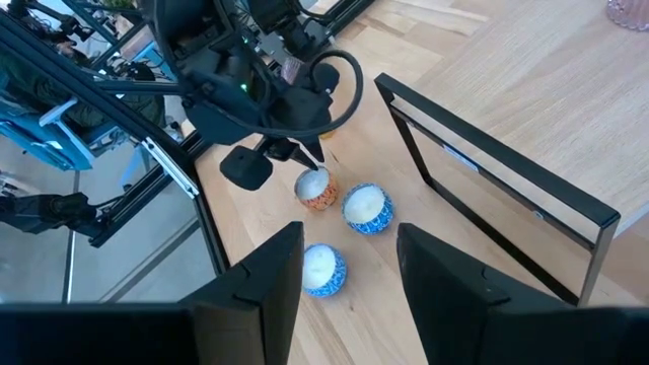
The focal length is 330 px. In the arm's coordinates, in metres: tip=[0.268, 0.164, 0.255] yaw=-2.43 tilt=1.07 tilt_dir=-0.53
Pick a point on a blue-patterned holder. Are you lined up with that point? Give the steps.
Blue-patterned holder: pixel (372, 227)
Going straight down, the gripper lands at: (484, 349)
Offset right in the picture ≈ -0.087 m
Offset up in the picture ≈ 0.136 m
Picture right, in the arm's axes = (cos(yaw), sin(yaw)) = (cos(-2.43), sin(-2.43)) = (-0.757, -0.653)
Picture up, in the arm's axes = (-sin(yaw), cos(yaw)) = (0.653, -0.757)
Move = offset right × picture right + offset up × picture up = -0.087 × (-0.757, -0.653) + 0.136 × (0.653, -0.757) = (0.155, -0.046) m
Goal = tip + move = (0.268, 0.164) + (0.155, -0.046) = (0.423, 0.118) m
Length of the move = √(0.155² + (-0.046)²) = 0.162 m
Lined up (within 0.02 m)? 0.162 ≥ 0.02, so no
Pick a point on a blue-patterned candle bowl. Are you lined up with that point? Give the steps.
Blue-patterned candle bowl: pixel (326, 267)
Going straight down, the gripper lands at: (484, 349)
Offset right in the picture ≈ -0.146 m
Offset up in the picture ≈ 0.094 m
Picture right, in the arm's axes = (cos(yaw), sin(yaw)) = (cos(-2.43), sin(-2.43)) = (-0.757, -0.653)
Picture up, in the arm's axes = (-sin(yaw), cos(yaw)) = (0.653, -0.757)
Move = offset right × picture right + offset up × picture up = -0.146 × (-0.757, -0.653) + 0.094 × (0.653, -0.757) = (0.172, 0.024) m
Goal = tip + move = (0.268, 0.164) + (0.172, 0.024) = (0.440, 0.188) m
Length of the move = √(0.172² + 0.024²) = 0.174 m
Lined up (within 0.02 m)? 0.174 ≥ 0.02, so no
